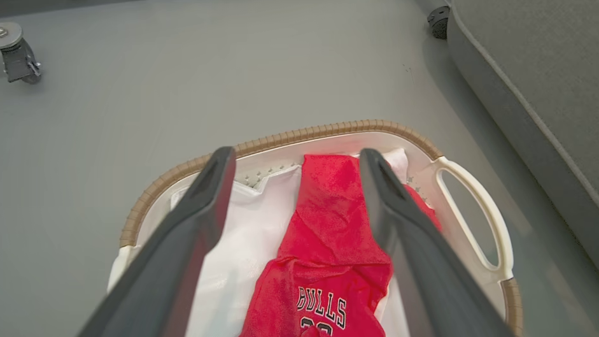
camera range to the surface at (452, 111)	20.8 inches
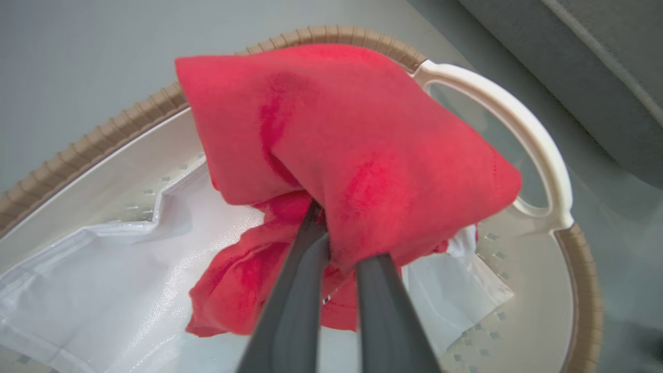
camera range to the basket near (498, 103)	4.8 inches
